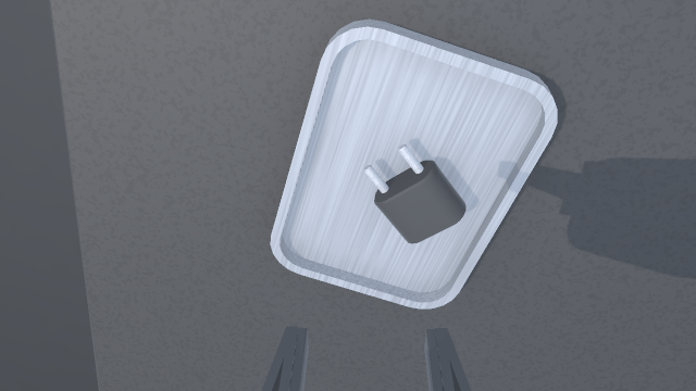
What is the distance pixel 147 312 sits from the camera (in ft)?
1.092

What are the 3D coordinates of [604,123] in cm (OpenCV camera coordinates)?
(11.2, -3.2, 23.3)

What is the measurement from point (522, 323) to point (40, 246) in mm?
1140

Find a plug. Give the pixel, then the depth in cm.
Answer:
(418, 199), 23.9 cm

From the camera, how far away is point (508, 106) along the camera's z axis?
23.1 cm

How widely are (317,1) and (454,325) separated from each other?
0.640 ft

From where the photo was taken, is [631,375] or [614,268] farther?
[631,375]

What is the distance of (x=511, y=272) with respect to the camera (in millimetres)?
285

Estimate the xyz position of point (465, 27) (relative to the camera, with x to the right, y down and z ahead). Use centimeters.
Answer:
(4.8, -6.8, 21.7)

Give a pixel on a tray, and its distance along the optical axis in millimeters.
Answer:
(438, 123), 238 millimeters

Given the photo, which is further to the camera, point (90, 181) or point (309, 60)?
point (90, 181)

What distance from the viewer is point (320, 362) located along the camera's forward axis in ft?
1.121

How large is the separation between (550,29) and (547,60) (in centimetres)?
1.3

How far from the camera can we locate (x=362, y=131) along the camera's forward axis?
24.5cm

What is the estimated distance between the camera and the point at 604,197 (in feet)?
0.832

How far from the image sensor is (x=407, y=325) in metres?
0.315

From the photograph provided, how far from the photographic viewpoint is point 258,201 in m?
0.277

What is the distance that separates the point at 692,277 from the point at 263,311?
0.766ft

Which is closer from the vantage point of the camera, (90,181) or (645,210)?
(645,210)
